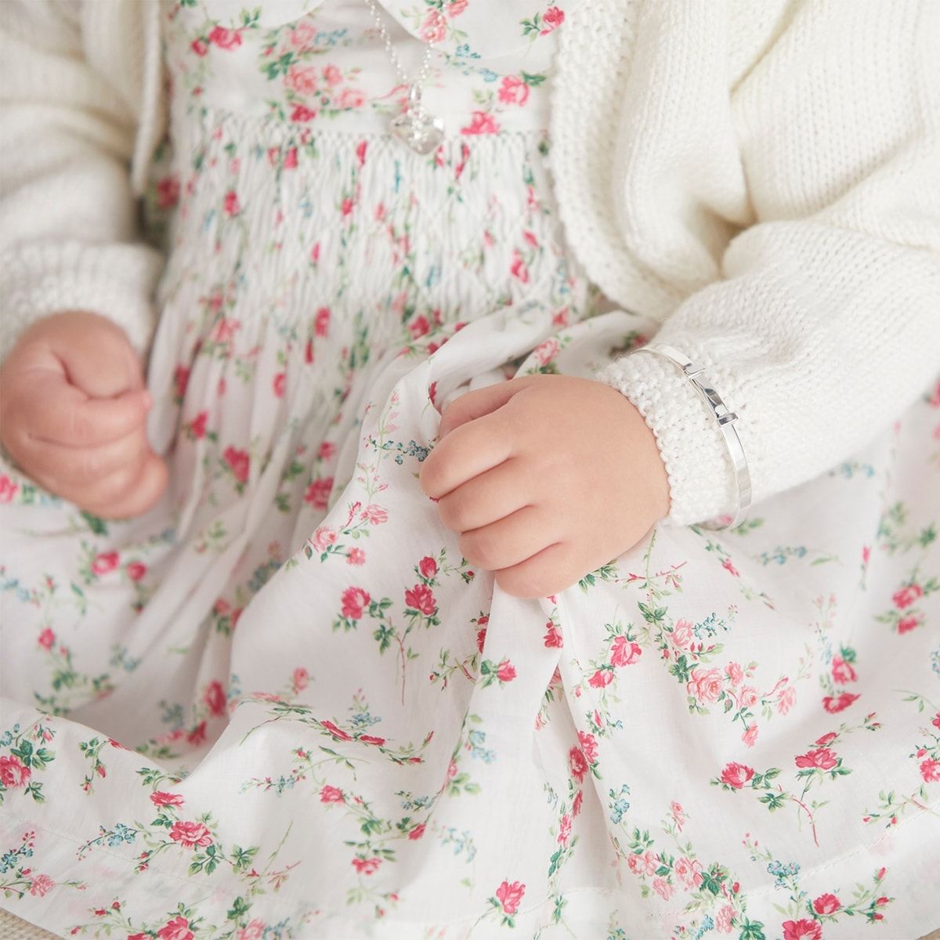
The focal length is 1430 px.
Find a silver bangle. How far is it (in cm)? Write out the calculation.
Pixel: (722, 424)
Edges: (673, 347), (750, 503)
Apparent size = sqrt((750 - 673)**2 + (503 - 347)**2) = 174 px
Real size ~ 4.2 cm
Distance from the camera = focal length * real size / apparent size = 1430 * 4.2 / 174 = 34.5 cm
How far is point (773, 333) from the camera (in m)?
0.359
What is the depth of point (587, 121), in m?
0.385
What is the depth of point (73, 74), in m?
0.445
